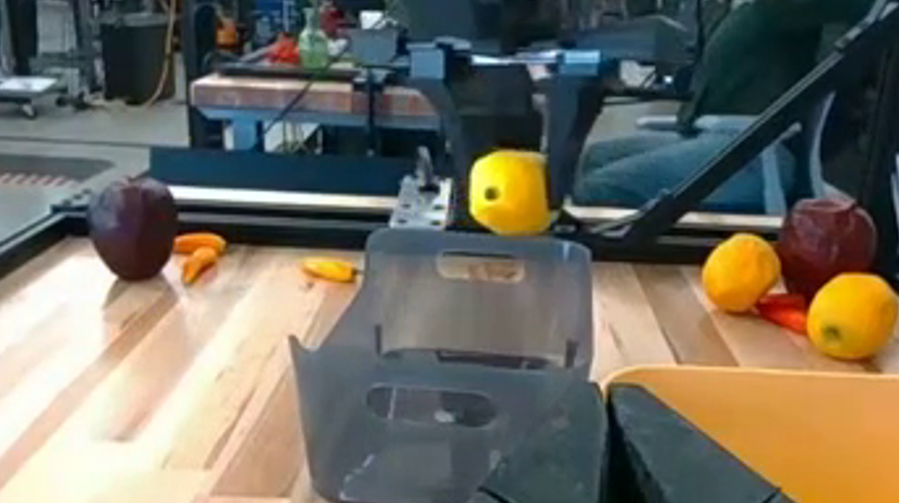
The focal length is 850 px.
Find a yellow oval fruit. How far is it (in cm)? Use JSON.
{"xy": [743, 268], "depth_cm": 66.3}
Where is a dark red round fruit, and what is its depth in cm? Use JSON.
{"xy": [129, 216], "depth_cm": 63.6}
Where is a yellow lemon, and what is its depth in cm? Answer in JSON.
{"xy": [509, 171], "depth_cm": 45.5}
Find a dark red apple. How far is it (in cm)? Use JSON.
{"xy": [829, 237], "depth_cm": 66.8}
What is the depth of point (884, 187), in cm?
76.7
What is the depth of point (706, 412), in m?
0.352
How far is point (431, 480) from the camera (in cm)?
39.0
